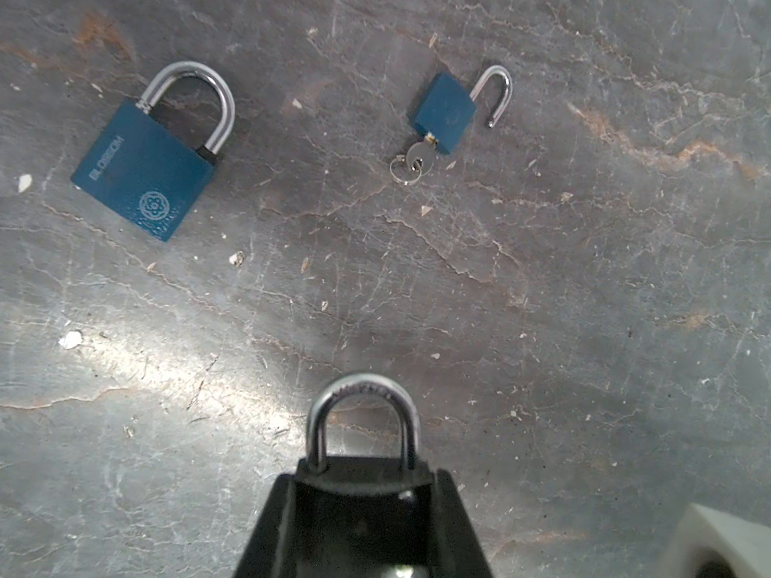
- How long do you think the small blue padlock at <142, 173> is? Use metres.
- 0.062 metres
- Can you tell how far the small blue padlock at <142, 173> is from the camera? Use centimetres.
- 14.4 centimetres
